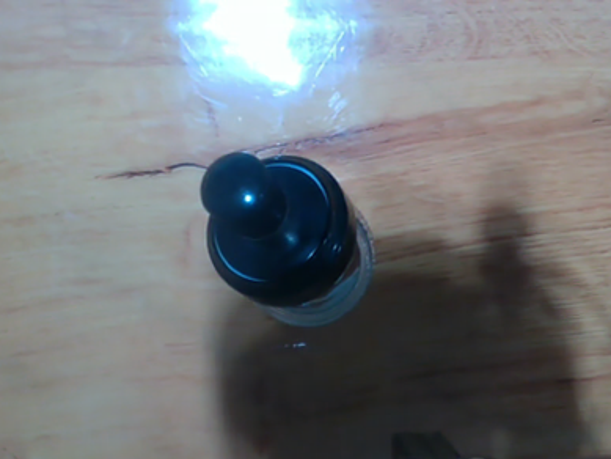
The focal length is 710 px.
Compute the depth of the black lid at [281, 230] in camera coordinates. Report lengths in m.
0.284 meters.
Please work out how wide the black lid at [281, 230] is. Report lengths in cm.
6.2 centimeters.
